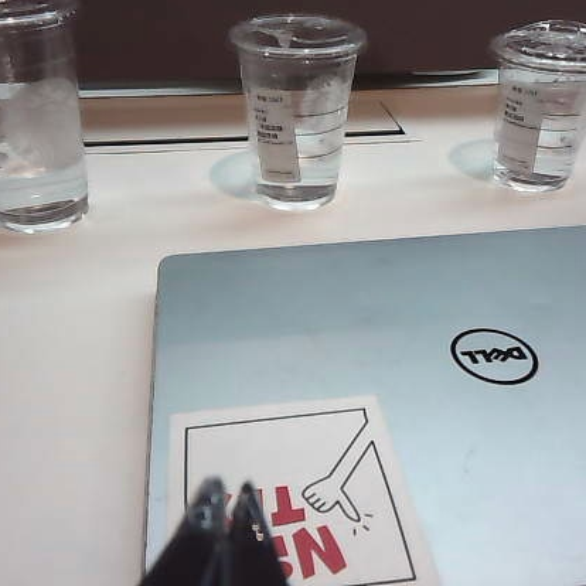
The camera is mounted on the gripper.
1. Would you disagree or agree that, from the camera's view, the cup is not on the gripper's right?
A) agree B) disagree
A) agree
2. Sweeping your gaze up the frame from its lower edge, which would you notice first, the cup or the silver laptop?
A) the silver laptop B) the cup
A) the silver laptop
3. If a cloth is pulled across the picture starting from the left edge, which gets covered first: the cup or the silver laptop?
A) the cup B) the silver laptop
A) the cup
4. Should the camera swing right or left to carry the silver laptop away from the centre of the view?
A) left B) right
A) left
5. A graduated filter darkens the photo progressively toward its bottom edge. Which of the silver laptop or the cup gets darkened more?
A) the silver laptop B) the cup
A) the silver laptop
